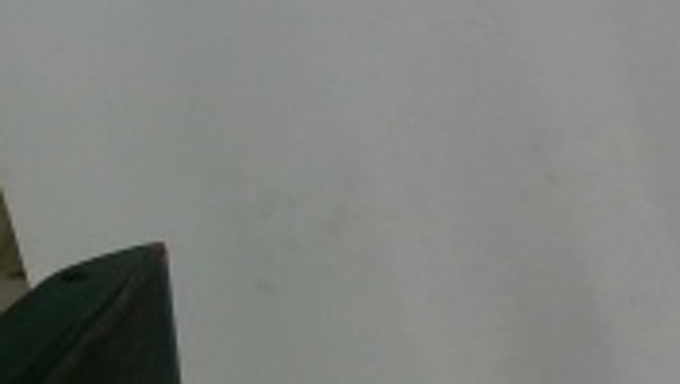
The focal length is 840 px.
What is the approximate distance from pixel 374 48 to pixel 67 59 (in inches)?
3.30

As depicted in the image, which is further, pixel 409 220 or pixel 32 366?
pixel 409 220

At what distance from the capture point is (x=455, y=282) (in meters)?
0.217

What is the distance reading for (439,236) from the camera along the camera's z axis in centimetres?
21.8

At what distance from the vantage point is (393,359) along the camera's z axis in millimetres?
219

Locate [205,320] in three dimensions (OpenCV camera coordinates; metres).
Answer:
(-0.035, 0.035, 0.230)

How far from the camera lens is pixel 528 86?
21.6cm

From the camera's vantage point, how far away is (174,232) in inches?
9.15

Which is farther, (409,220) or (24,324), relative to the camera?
(409,220)

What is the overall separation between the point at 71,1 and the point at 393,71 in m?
0.090

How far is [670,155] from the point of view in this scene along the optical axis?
0.208 m

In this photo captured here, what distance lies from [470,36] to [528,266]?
62 millimetres

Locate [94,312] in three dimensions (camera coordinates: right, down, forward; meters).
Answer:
(-0.023, 0.012, 0.083)

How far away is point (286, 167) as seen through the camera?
227 mm

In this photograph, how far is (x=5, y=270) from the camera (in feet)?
1.348

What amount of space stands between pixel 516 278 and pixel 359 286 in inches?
1.64

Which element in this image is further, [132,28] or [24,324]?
[132,28]

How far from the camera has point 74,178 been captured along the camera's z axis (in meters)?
0.238

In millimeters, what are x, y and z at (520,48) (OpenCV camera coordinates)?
(48, -38, 217)

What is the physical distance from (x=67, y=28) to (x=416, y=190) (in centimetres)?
10.5

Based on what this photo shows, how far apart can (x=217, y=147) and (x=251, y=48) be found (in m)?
0.028
